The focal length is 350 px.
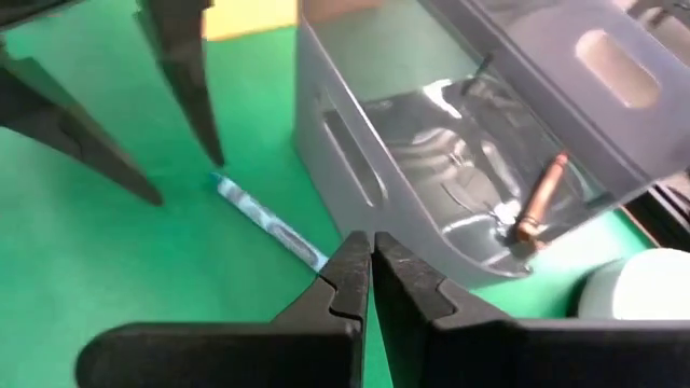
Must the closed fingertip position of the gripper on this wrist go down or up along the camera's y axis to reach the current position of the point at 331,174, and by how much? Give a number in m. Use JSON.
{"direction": "up", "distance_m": 0.026}

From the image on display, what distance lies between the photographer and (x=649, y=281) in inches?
7.00

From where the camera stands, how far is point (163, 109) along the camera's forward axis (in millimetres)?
195

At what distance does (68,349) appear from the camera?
0.132m

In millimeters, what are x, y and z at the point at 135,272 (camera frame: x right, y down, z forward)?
(-90, 35, 151)

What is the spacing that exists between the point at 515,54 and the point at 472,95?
0.039 metres

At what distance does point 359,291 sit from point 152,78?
197mm

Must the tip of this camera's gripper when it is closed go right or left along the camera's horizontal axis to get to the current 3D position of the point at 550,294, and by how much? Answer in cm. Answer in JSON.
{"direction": "right", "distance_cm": 10.5}

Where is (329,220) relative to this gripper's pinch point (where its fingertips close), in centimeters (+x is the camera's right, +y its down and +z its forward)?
(-1.8, -0.3, 7.7)

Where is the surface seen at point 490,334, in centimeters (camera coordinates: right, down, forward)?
(1.8, 1.8, 4.3)

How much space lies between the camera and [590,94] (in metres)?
0.218

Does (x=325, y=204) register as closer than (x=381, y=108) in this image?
Yes

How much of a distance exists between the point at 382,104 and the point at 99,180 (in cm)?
16.6

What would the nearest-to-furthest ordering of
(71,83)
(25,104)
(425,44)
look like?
(25,104) → (71,83) → (425,44)

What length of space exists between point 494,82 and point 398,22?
0.092 m

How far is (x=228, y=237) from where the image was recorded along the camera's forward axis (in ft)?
0.553

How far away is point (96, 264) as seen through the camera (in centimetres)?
14.9

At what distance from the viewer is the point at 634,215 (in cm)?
23.8

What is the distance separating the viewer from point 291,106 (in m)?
0.219

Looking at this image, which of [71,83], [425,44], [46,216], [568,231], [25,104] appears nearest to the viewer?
[25,104]

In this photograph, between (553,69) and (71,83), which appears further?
(553,69)

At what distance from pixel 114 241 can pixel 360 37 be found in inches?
8.31

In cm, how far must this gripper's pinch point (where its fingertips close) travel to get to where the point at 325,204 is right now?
8.2

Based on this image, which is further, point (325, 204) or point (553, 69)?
point (553, 69)

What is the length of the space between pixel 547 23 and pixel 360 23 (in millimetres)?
130

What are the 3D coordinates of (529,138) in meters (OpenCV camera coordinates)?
(0.136, -0.038, 0.254)

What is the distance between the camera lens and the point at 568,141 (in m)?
0.238
